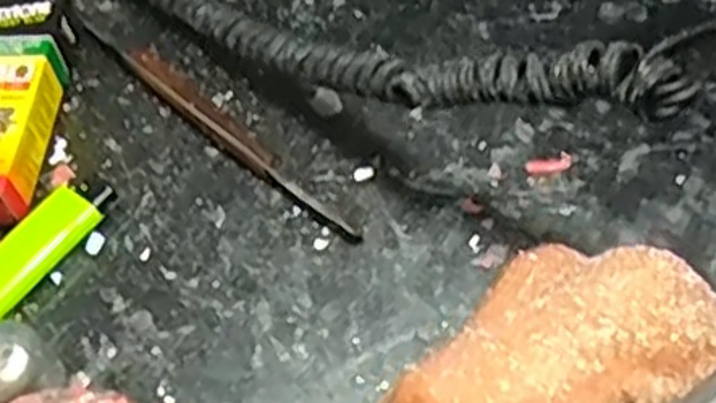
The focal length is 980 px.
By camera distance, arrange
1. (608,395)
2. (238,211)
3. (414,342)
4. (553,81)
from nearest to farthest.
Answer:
(608,395)
(553,81)
(414,342)
(238,211)

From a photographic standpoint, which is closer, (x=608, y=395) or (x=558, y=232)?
(x=608, y=395)

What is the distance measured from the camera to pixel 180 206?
0.378 m

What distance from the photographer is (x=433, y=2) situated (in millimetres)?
424

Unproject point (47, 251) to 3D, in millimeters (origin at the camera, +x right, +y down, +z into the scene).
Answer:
(-115, 19, 363)

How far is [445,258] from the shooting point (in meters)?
0.356

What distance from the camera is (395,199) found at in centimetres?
37.2

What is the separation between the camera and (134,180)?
38.5cm

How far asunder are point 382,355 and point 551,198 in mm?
89

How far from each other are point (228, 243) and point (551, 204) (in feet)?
0.399

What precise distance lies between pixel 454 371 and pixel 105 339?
0.775ft

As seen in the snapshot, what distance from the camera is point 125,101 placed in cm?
40.8

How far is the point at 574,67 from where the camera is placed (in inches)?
10.52

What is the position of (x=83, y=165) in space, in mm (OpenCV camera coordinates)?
(-109, -14, 390)

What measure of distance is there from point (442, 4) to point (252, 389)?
0.187 metres

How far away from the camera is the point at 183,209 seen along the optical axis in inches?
14.85

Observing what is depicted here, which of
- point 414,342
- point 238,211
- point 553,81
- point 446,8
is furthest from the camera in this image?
point 446,8

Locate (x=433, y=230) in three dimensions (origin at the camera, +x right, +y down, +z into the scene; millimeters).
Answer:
(28, 11, 362)

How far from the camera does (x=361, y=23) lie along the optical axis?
42.2cm

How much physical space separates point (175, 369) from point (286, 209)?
73 mm

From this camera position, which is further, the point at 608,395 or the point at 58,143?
the point at 58,143

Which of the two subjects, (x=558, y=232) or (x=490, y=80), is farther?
(x=558, y=232)

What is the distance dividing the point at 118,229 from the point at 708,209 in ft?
0.725
